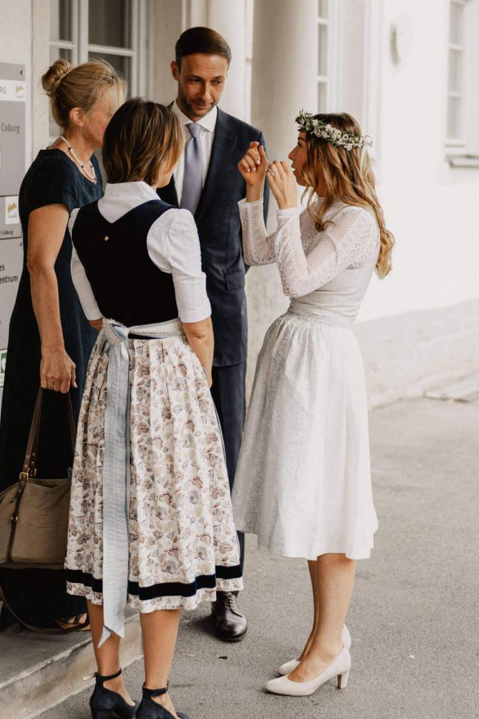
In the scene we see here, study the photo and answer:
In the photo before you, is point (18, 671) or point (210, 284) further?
point (210, 284)

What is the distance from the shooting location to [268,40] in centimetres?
609

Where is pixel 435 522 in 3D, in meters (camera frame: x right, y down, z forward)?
(1.01, 0.84, 5.84)

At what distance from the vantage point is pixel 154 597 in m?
3.15

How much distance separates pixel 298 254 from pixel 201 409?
61cm

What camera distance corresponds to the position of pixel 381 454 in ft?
23.8

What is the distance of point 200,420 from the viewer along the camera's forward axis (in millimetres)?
3164

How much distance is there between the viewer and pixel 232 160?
4150 mm

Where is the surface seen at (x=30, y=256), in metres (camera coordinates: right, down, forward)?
(-0.66, -0.33, 3.58)

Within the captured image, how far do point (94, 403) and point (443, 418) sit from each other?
5.48 meters

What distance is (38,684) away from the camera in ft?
11.4

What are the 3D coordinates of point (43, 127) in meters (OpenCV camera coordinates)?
(-0.85, -1.00, 4.89)

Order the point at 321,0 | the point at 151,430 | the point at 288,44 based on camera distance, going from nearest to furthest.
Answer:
the point at 151,430, the point at 288,44, the point at 321,0

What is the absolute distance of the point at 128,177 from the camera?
311cm

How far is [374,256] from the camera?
3.58 m

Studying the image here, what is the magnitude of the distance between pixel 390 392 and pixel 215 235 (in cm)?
489

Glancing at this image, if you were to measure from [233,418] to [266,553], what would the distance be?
48.7 inches

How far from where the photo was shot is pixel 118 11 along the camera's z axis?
6060 millimetres

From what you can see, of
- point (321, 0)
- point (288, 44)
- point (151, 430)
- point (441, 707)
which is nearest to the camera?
point (151, 430)

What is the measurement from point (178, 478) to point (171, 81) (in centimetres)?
356

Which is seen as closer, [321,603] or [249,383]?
[321,603]

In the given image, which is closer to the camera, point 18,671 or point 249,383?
point 18,671

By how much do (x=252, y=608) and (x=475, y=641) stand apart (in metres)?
0.90
